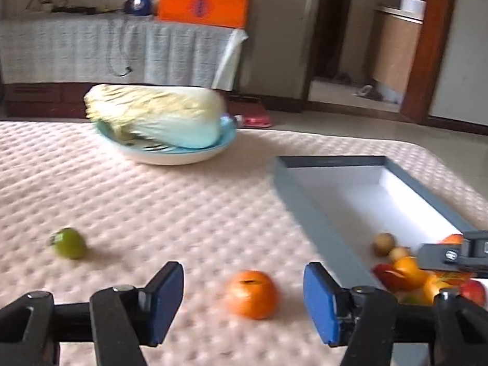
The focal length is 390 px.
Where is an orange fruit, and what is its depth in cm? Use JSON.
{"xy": [252, 296], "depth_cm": 27.7}
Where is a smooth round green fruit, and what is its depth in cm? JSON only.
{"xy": [68, 242], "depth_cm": 30.5}
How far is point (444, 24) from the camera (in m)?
2.268
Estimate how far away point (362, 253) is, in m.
0.378
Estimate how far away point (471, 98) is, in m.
2.608
